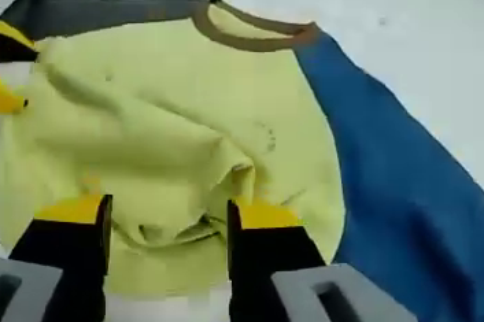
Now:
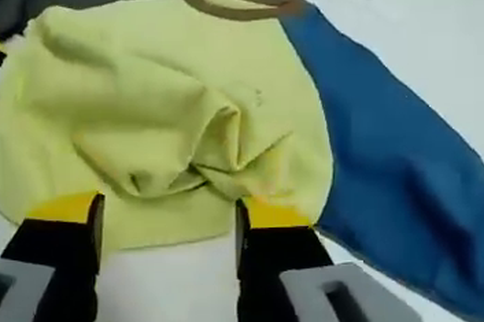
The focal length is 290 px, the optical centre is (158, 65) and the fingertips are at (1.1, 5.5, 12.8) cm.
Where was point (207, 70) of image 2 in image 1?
[218, 106]
